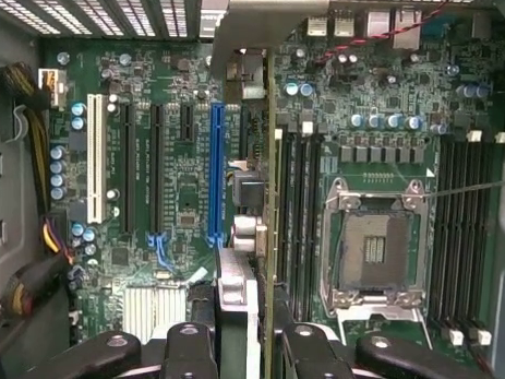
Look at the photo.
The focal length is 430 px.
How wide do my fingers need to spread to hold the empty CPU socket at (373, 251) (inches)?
1.9 in.

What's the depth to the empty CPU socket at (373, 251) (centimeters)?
30.9 cm.

